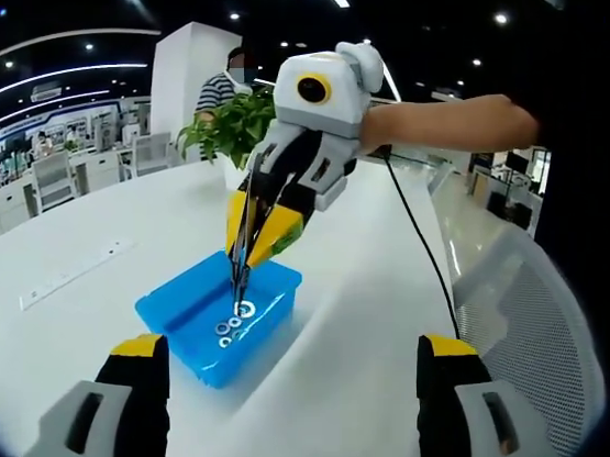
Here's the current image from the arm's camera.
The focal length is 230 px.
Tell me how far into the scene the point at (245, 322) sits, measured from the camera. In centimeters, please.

26 centimetres

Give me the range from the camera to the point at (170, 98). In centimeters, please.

253 centimetres

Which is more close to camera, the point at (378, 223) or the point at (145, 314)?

The point at (145, 314)

